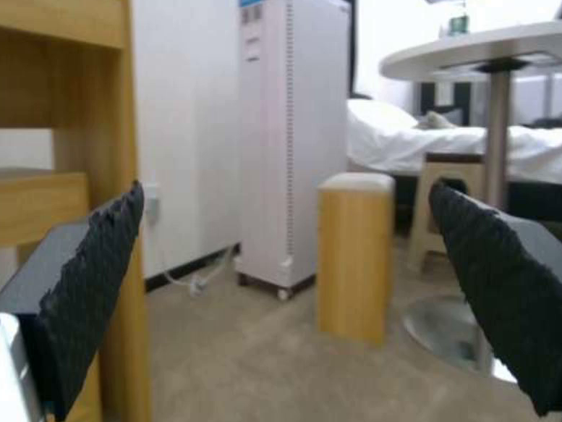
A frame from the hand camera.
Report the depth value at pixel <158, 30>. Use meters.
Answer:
roughly 1.55 m
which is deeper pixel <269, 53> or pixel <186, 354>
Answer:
pixel <269, 53>
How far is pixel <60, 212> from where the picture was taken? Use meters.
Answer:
roughly 0.67 m
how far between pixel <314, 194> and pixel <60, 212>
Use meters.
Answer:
roughly 1.05 m
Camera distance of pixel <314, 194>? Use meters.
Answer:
roughly 1.54 m
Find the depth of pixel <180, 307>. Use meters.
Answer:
roughly 1.46 m
